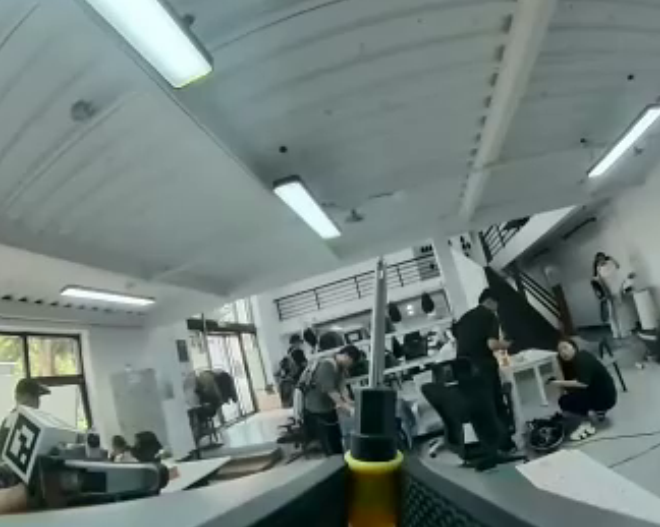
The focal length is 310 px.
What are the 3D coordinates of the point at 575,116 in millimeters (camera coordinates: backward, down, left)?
(-2289, -1496, -2251)

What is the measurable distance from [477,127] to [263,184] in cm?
187.7

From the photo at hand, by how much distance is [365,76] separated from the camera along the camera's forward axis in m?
1.806

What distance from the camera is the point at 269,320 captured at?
551.4 cm

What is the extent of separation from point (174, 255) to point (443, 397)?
3.163 m

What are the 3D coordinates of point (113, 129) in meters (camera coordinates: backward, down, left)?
(-1.656, -0.828, 1.307)

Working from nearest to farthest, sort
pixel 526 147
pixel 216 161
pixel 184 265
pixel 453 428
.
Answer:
pixel 453 428
pixel 216 161
pixel 526 147
pixel 184 265

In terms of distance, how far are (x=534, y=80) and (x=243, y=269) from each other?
4011mm

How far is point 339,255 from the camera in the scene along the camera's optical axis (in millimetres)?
4546

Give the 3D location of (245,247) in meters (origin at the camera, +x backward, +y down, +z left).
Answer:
(-3.752, -0.206, 1.023)

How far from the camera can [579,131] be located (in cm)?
248.9

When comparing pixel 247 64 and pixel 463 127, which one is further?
pixel 463 127

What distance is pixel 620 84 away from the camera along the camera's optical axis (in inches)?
71.49

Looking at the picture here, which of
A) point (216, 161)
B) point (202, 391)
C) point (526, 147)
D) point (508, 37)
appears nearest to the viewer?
point (508, 37)

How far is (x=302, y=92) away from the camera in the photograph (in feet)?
6.084

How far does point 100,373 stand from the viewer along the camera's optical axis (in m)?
3.941

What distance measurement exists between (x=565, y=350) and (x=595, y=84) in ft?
7.811

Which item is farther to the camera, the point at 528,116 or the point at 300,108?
the point at 528,116

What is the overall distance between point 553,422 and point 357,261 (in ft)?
10.674

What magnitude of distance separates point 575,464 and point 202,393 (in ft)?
19.382

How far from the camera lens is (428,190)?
11.179ft

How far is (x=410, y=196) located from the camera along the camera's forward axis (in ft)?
11.434
